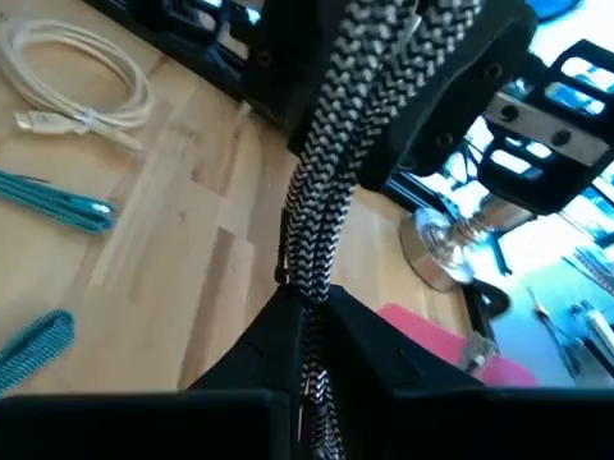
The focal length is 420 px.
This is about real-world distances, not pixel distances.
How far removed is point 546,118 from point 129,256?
0.297 m

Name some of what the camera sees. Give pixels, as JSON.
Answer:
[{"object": "braided cable", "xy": [312, 256]}]

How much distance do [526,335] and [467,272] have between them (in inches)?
94.02

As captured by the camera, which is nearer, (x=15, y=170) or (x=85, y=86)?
(x=15, y=170)

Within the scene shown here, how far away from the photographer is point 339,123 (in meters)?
0.081

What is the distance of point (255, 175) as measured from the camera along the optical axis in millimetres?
489

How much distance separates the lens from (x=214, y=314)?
1.151 feet

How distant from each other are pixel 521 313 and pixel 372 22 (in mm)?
3069

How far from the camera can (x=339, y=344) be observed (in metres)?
0.082

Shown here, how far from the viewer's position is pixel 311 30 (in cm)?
12.8

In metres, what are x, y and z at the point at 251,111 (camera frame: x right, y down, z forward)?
(-0.076, -0.161, 0.559)

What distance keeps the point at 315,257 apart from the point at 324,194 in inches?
0.59

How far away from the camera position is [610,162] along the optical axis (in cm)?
15.1

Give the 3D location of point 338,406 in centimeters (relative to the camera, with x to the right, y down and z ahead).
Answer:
(0.6, 3.7, 8.6)

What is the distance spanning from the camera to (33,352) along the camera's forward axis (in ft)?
0.788

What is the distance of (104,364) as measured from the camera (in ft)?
0.895

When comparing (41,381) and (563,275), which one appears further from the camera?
(563,275)

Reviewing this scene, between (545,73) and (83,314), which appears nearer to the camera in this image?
(545,73)
